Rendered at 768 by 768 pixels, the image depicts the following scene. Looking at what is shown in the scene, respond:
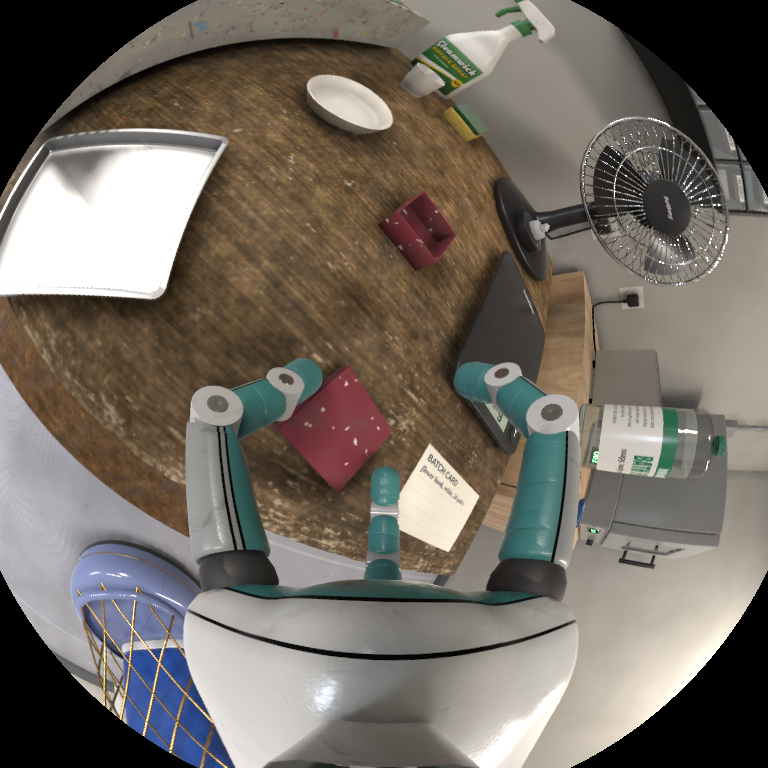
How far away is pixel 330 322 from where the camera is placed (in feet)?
0.505

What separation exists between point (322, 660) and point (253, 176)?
20.5cm

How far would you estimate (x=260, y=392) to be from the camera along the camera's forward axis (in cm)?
8.3

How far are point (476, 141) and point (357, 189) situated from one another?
1.219 ft

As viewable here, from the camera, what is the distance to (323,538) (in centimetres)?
15.1

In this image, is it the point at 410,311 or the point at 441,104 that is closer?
the point at 410,311

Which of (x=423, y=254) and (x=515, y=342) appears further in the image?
(x=515, y=342)

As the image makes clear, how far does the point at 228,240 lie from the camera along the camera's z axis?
11.1 cm

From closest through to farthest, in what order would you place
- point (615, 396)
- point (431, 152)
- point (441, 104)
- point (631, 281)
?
point (431, 152) → point (441, 104) → point (615, 396) → point (631, 281)

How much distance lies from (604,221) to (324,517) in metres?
0.763

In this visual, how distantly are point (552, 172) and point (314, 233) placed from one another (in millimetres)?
628

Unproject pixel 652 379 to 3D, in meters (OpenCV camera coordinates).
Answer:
(0.590, -0.010, 0.344)

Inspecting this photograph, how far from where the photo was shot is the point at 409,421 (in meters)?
0.196

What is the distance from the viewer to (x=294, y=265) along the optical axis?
0.450 feet

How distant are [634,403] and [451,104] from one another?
2.300ft

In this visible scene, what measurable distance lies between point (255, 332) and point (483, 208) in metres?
0.335

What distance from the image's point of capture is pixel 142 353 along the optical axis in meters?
0.088

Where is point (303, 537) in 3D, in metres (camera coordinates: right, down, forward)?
(-0.053, 0.101, 0.143)

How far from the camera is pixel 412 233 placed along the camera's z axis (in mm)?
165

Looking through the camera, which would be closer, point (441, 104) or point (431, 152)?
point (431, 152)

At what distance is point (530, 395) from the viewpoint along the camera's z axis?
0.078m

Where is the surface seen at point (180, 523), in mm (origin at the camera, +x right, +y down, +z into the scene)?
(-345, 237, 294)

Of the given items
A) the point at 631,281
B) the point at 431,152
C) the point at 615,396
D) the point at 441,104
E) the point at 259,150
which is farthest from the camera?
the point at 631,281
